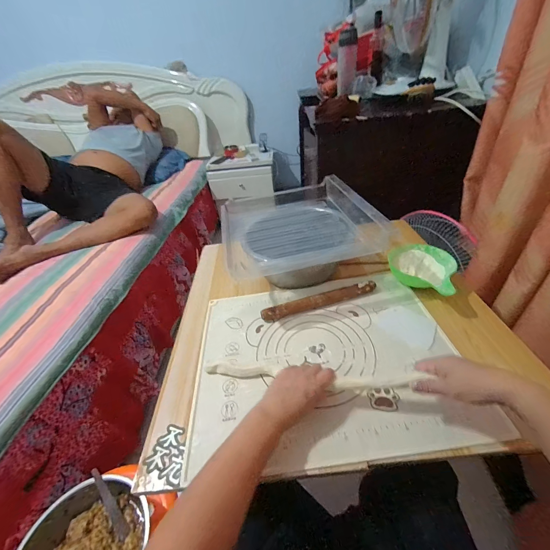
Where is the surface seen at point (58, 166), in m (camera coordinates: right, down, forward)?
(-1.024, -0.513, 1.286)

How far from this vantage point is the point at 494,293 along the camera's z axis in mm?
738

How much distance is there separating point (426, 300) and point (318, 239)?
289 millimetres

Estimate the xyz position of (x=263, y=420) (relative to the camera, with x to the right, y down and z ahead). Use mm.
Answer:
(-17, 203, 381)

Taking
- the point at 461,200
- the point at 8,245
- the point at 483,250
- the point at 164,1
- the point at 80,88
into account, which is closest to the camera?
the point at 483,250

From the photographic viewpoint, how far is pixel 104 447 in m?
0.791

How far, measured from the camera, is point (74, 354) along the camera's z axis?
0.744 m

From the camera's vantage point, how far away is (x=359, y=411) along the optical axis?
454 mm

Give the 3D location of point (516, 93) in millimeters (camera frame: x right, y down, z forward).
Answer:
(614, -462, 691)

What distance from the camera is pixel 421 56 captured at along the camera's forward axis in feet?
3.661

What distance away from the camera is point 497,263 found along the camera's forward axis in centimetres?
71.9

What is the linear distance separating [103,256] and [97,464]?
0.681 meters

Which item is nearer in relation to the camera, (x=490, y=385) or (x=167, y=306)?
(x=490, y=385)

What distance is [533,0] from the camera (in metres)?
0.618

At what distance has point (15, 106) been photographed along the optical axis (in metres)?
1.885

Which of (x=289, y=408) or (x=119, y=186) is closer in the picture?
(x=289, y=408)

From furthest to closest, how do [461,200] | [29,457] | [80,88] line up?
[80,88]
[461,200]
[29,457]

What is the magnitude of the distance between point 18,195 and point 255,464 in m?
1.445

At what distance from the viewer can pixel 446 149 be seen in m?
0.941

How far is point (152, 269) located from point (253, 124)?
1465 millimetres

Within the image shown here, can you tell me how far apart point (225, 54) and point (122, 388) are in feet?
6.800

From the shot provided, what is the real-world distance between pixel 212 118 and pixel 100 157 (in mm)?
967

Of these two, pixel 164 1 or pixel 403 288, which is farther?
pixel 164 1
